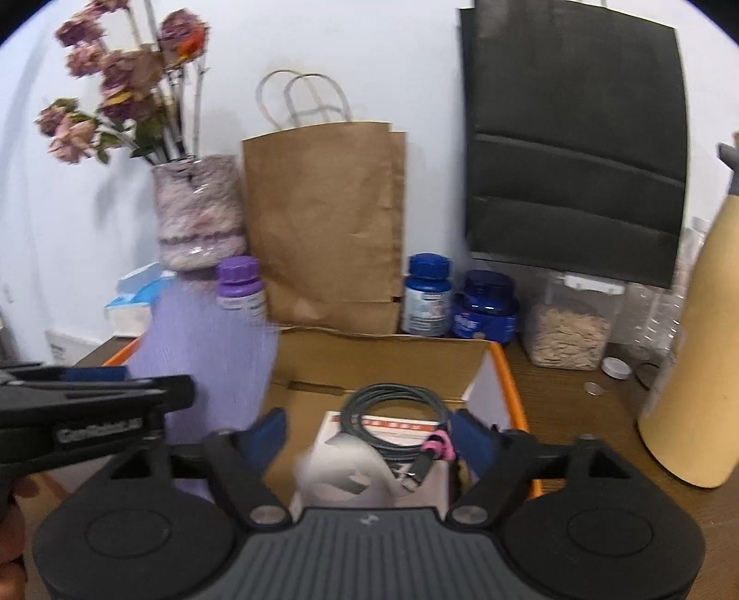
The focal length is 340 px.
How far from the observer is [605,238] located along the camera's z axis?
28.1 cm

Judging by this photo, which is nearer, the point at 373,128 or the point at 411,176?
the point at 373,128

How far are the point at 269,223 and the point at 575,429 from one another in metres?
0.420

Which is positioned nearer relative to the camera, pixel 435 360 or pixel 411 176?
pixel 435 360

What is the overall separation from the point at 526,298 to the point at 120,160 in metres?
0.743

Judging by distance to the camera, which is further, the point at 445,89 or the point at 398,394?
the point at 445,89

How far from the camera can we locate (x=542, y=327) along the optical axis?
14.04 inches

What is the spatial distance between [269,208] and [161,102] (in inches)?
8.28

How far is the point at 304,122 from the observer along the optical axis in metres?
0.396

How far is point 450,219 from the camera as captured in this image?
42.4 centimetres

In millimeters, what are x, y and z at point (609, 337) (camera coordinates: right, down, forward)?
(360, 6, 426)

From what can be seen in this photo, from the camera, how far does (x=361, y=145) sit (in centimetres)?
34.0

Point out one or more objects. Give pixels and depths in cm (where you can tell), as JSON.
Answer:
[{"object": "bench", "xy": [577, 406], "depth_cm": 30.6}, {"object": "brown paper bag", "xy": [324, 222], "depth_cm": 38.0}, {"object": "coiled dark cable", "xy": [392, 416]}, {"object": "white packet", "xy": [333, 425]}, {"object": "blurred white scrap", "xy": [342, 471]}]

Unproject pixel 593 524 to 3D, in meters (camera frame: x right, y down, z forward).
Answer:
(0.041, 0.035, 0.046)

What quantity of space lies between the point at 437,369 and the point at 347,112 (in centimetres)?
34.3

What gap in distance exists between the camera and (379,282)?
40.4 cm

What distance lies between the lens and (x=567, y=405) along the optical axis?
308mm

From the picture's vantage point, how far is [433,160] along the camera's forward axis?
0.393m
